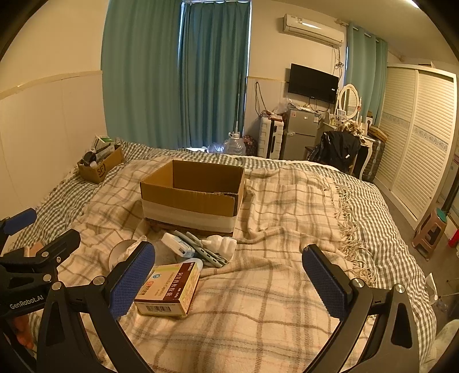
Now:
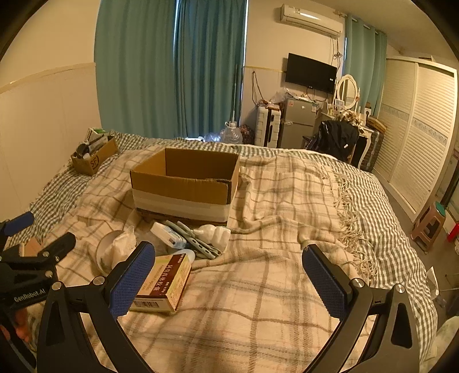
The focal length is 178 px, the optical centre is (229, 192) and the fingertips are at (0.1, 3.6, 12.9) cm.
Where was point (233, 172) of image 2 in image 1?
[240, 185]
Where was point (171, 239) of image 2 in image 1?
[181, 249]
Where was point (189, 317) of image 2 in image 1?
[200, 320]
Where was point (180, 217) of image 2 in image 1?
[188, 228]
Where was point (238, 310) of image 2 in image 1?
[245, 313]
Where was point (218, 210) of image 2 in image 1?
[224, 221]
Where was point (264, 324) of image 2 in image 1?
[269, 326]
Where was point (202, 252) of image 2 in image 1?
[210, 261]
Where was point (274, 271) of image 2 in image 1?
[278, 279]
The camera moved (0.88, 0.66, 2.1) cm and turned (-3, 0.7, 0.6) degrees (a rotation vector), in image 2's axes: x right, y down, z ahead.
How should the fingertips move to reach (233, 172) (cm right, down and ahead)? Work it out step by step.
In image 1: (240, 185)
Lens distortion: small
With the camera's turn undone = (240, 185) rotated by (3, -0.7, -0.6) degrees = (238, 176)
Shift in x = 238 - 233 = 5 px, too small to triangulate
Depth ≈ 36.3 cm
Right of the camera = (x - centre x) * depth / focal length = (233 - 229) * 36.3 / 178 = 0.8 cm
Down from the camera = (y - centre y) * depth / focal length = (172 - 192) * 36.3 / 178 = -4.1 cm
From the fingertips = (right, down, depth) - fingertips = (0.8, -4.1, 36.3) - (0.1, 3.6, 12.9) = (0.7, -7.7, 23.4) cm
Between the fingers? no
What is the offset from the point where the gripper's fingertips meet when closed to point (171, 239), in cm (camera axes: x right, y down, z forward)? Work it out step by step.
In image 1: (181, 249)
Lens distortion: small
With the camera's turn undone = (181, 249) rotated by (3, -0.7, -0.6) degrees = (180, 240)
Shift in x = 180 - 171 = 9 px, too small to triangulate
Depth ≈ 26.4 cm
Right of the camera ≈ -9.2 cm
Down from the camera ≈ 7.6 cm
From the fingertips = (right, down, depth) - fingertips = (-9.2, 7.6, 26.4) - (0.1, 3.6, 12.9) = (-9.3, 4.0, 13.5) cm
Between the fingers? no
